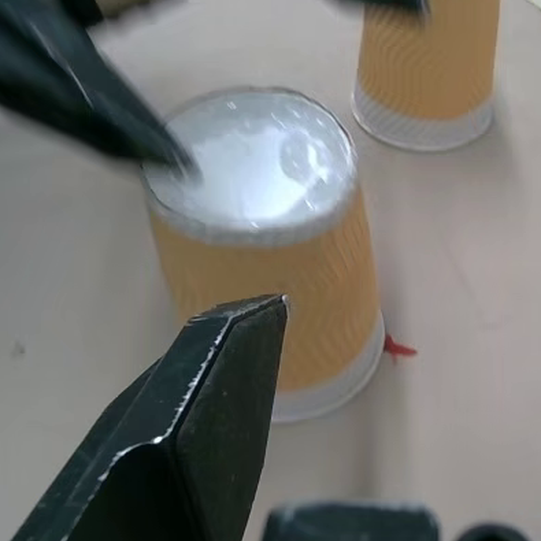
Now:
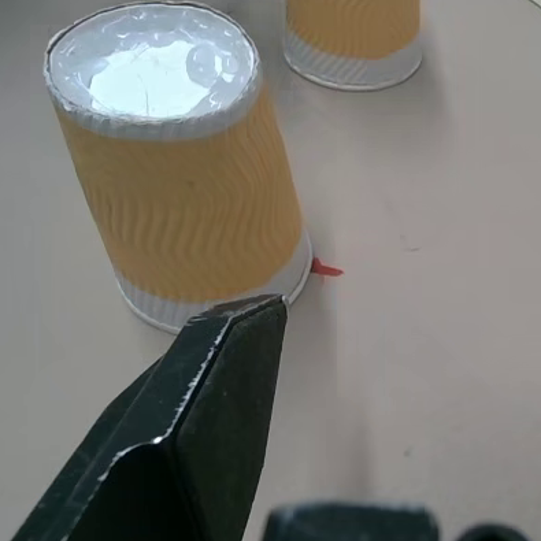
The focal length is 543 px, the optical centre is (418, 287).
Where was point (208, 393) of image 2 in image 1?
on the gripper
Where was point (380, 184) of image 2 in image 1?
[452, 254]
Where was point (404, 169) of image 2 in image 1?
[476, 238]
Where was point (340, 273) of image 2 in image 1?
[413, 353]
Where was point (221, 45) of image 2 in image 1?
[314, 135]
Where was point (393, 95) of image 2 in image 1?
[463, 156]
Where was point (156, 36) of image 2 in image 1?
[248, 123]
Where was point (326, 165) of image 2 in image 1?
[397, 232]
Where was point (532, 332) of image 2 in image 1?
out of view
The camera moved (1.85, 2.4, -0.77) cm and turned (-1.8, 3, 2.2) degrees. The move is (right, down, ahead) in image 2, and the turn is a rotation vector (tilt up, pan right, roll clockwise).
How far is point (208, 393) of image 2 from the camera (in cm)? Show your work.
Match in image 1: it moves with the camera, so can't triangulate
Depth ≈ 6.5 cm
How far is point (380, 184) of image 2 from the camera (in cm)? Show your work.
Match in image 1: (452, 254)
Lens distortion: small
Without the rotation = (452, 254) rotated by (1.8, -3, -2.2) degrees = (422, 236)
Parallax in y = 236 - 184 = 52 px
Pixels from centre = 236 - 287 = -51 px
Depth = (focal length × move down - pixels from centre × move ahead) / parallax = (543 × 2.4 - (-51) × (-0.77)) / 52 = (1303.2 - 39.27) / 52 = 1263.93 / 52 = 24.3 cm
